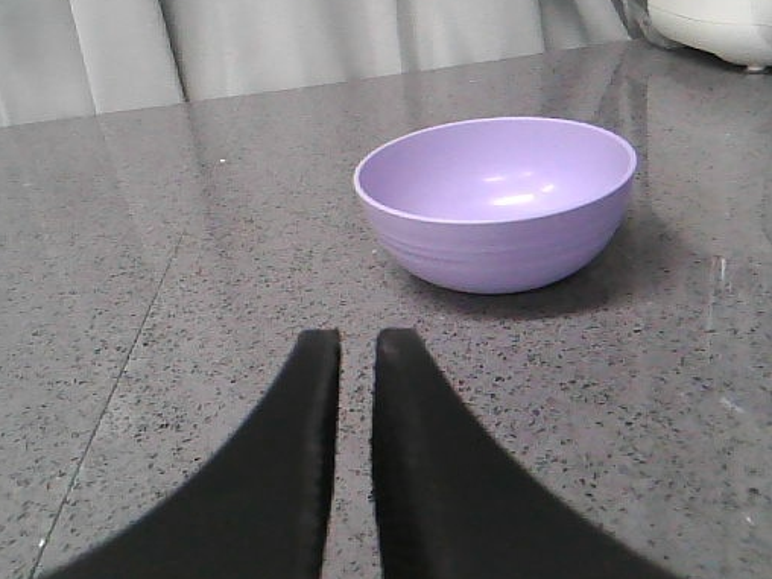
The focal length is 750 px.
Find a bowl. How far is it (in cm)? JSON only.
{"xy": [487, 205], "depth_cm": 41.3}
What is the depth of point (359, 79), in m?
0.78
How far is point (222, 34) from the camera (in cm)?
78.4
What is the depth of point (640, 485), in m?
0.25
